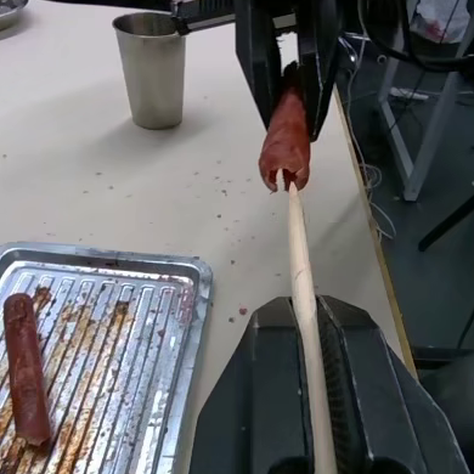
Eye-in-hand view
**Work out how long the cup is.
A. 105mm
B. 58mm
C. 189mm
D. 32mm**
A

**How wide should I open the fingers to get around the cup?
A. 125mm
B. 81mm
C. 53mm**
C

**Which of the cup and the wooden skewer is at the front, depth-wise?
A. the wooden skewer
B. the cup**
A

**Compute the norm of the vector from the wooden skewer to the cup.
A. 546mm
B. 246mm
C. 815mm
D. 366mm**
D

